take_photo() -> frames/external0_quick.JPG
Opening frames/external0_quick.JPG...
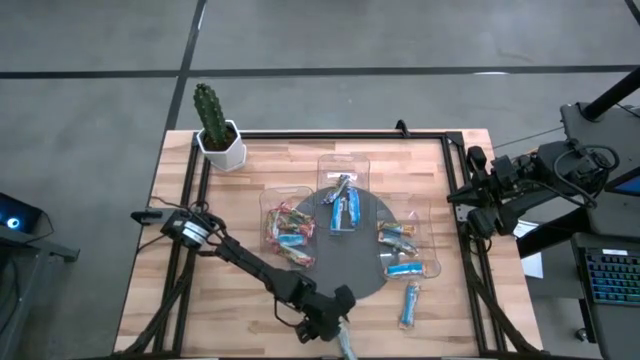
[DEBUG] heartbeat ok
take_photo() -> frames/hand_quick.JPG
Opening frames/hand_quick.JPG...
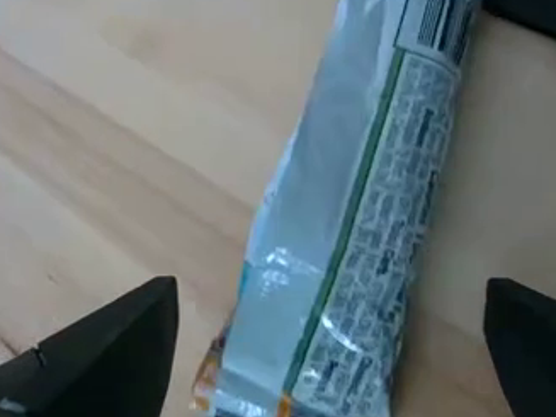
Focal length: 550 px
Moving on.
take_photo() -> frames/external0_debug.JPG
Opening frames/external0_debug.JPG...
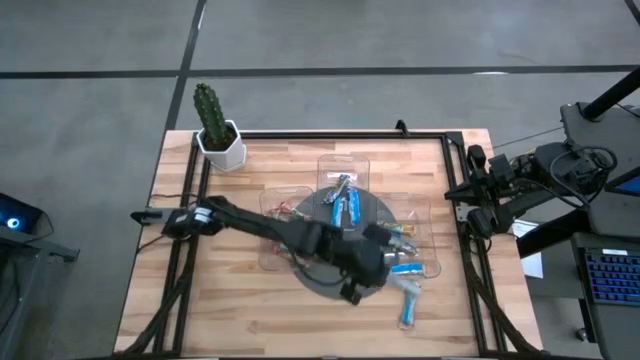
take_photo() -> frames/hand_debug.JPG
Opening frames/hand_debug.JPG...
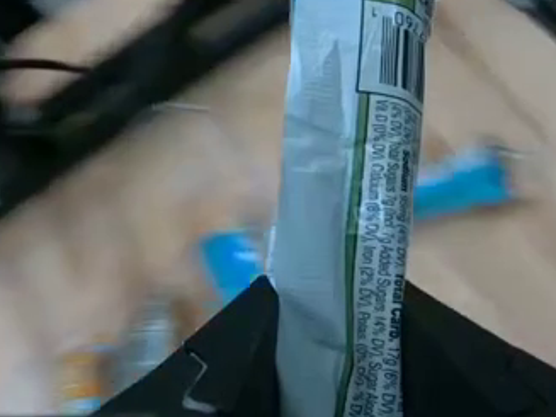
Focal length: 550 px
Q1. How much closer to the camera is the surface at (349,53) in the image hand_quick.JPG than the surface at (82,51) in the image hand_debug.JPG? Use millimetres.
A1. 392

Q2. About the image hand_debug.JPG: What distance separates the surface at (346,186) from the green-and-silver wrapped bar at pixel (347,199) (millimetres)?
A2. 2

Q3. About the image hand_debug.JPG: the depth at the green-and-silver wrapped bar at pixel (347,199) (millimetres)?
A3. 93

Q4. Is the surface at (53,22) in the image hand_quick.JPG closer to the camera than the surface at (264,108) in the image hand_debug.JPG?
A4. yep

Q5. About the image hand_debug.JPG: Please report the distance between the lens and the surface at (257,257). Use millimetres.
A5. 339

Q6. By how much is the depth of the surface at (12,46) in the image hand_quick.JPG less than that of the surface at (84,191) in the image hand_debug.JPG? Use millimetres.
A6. 251

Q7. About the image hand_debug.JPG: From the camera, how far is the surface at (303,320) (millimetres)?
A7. 93

